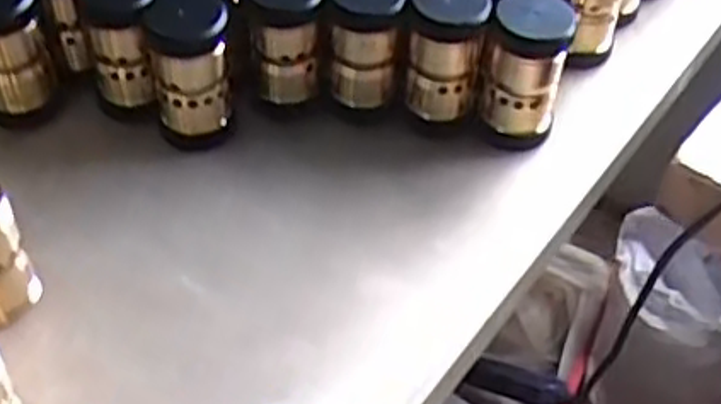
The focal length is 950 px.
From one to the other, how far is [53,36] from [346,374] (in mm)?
267

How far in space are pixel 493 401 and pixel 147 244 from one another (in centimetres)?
69.0

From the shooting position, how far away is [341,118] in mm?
562

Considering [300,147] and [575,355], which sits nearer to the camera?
[300,147]

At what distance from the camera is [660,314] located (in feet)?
3.308

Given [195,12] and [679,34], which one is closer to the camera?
[195,12]

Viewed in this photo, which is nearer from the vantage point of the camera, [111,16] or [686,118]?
[111,16]

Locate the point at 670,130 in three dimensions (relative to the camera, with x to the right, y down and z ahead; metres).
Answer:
(0.230, -0.053, 0.706)

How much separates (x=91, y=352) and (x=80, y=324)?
0.060 ft

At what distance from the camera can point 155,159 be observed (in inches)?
21.74

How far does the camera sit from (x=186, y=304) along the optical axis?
48.6 centimetres

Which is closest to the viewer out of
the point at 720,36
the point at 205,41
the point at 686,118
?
the point at 205,41

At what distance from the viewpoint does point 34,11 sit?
1.699 ft

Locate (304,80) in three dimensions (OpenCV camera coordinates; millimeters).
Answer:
(-33, -70, 550)

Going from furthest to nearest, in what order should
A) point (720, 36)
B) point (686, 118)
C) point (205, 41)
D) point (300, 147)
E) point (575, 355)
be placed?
point (575, 355) → point (686, 118) → point (720, 36) → point (300, 147) → point (205, 41)

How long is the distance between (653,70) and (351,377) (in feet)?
1.117

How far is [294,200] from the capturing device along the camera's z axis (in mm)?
521

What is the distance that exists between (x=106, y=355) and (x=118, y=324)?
19mm

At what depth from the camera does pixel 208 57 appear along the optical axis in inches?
19.84

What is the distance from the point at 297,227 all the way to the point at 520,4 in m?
0.168

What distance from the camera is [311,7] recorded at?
1.700ft

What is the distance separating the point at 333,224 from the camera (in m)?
0.513

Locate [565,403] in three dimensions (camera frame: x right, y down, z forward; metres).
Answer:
(0.229, 0.225, 1.074)
